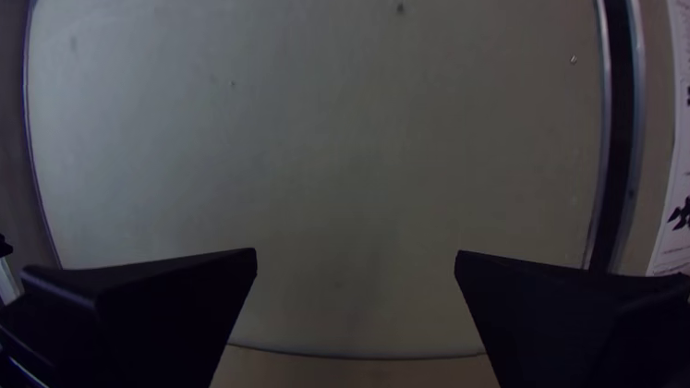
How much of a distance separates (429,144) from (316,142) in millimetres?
181

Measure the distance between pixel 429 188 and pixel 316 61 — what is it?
0.275 meters

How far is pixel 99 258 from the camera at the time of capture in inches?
27.13

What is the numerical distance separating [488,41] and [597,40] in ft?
0.732

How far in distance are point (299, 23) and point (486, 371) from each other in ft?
2.401

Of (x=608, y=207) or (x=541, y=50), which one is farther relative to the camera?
(x=608, y=207)

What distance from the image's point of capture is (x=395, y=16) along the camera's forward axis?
432 millimetres

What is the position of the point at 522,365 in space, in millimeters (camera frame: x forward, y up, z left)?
(64, -45, -45)

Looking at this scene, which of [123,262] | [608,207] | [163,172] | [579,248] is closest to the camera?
[608,207]

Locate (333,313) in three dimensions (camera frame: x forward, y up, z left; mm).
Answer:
(601, -238, 23)

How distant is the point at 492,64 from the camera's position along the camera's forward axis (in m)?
0.429

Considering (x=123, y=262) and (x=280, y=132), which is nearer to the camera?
(x=280, y=132)

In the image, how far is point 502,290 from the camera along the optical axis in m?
0.075

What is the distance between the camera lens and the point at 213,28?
1.559ft

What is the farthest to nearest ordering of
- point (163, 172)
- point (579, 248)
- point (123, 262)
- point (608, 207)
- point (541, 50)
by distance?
1. point (123, 262)
2. point (163, 172)
3. point (579, 248)
4. point (608, 207)
5. point (541, 50)

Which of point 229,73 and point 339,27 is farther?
point 229,73

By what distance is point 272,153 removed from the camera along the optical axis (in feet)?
1.731

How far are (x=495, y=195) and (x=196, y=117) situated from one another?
0.546 meters

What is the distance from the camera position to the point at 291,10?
45.1 centimetres

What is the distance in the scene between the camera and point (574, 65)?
400mm

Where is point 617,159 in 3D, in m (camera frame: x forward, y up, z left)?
(0.421, 0.056, -0.499)

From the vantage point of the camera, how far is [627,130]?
39.9cm

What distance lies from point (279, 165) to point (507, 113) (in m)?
0.388
